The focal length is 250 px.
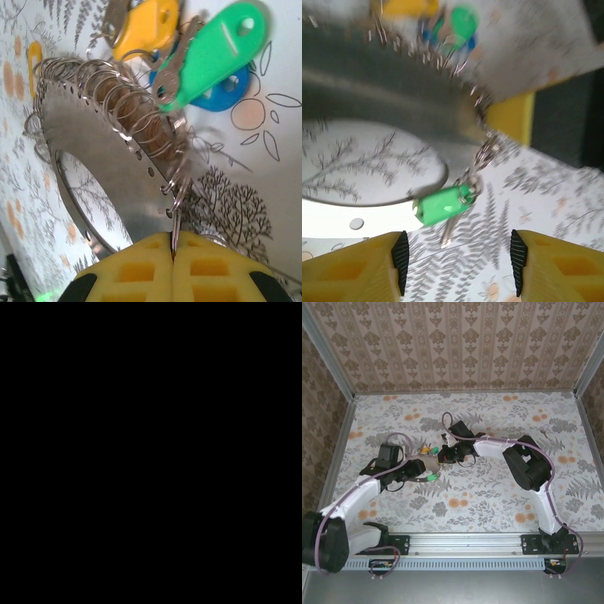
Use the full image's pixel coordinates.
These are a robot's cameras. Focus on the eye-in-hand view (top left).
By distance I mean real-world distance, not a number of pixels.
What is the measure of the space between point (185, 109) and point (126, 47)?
0.151ft

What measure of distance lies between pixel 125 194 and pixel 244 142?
0.076 meters

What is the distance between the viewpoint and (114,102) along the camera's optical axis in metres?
0.131

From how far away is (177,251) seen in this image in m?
0.074

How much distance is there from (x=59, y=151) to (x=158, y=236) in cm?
14.5

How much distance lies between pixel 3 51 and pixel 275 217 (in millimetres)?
329

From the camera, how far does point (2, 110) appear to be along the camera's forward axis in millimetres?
335

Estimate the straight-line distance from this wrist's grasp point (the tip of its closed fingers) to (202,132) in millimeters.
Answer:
45

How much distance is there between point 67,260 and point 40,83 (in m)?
0.158

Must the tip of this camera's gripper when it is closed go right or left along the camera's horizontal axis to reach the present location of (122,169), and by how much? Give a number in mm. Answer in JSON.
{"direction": "left", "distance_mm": 23}

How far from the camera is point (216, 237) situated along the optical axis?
99 mm

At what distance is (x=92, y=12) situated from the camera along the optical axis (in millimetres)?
146

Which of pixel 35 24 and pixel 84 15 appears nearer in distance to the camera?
pixel 84 15

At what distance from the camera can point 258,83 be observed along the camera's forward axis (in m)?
0.078

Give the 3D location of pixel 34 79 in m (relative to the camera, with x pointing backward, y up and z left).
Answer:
(-0.230, 0.065, 0.106)

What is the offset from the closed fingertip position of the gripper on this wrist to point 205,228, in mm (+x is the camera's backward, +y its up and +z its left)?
(-10, 3, -15)

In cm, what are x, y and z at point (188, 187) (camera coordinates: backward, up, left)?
(-10.7, -1.6, -1.7)

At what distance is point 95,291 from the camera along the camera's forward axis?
0.057m

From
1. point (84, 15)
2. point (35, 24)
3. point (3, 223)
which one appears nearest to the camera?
point (84, 15)

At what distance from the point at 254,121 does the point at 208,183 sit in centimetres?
3.2

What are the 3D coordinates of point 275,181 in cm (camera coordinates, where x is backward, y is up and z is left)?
(-7.8, -1.0, -4.1)

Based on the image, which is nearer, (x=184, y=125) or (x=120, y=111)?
(x=184, y=125)

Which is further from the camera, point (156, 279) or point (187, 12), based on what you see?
point (187, 12)

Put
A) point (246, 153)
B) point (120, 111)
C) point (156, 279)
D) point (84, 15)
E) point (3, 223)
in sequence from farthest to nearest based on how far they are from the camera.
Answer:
point (3, 223)
point (84, 15)
point (120, 111)
point (246, 153)
point (156, 279)

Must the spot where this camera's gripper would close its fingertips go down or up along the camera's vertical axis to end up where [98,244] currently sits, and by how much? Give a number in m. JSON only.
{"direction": "down", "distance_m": 0.030}

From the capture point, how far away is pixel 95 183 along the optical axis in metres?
0.170

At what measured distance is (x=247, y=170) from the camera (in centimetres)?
8.5
